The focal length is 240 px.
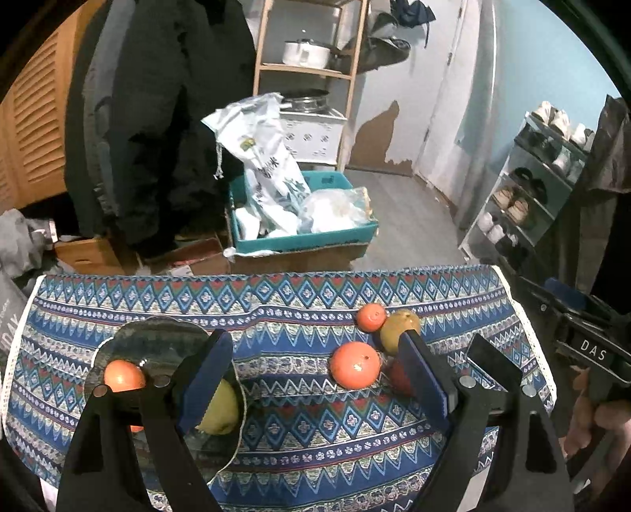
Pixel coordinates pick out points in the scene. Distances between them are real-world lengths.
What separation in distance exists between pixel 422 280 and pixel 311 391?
302mm

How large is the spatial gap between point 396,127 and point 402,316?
162.4 centimetres

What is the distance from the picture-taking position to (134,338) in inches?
10.54

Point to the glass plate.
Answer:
(158, 335)

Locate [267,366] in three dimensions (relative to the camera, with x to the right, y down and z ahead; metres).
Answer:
(-0.059, 0.129, 0.288)

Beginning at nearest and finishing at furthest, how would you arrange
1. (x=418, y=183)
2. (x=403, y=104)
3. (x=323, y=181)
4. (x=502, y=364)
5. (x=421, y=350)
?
1. (x=421, y=350)
2. (x=502, y=364)
3. (x=323, y=181)
4. (x=403, y=104)
5. (x=418, y=183)

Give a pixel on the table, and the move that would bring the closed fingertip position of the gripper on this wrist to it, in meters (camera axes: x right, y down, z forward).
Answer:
(454, 288), offset (0.298, 0.013, 0.322)

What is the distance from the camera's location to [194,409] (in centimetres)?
6.6

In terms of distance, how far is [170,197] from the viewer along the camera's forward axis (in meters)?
0.543

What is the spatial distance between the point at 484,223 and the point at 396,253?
1.694ft

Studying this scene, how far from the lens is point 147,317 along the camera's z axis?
1.059ft

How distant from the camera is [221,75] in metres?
0.418

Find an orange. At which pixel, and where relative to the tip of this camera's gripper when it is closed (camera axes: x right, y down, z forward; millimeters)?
[124, 376], offset (-243, 108, 85)

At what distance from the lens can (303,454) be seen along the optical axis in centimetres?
21.9

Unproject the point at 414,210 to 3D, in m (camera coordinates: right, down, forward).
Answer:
(0.631, -0.345, 1.406)

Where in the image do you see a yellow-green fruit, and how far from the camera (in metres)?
[223, 408], 0.215 metres

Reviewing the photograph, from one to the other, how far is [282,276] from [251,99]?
0.394 metres

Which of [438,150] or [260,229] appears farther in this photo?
[438,150]

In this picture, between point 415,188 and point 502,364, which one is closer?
point 502,364

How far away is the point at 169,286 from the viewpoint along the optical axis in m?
0.354

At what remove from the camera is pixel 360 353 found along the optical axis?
289 mm
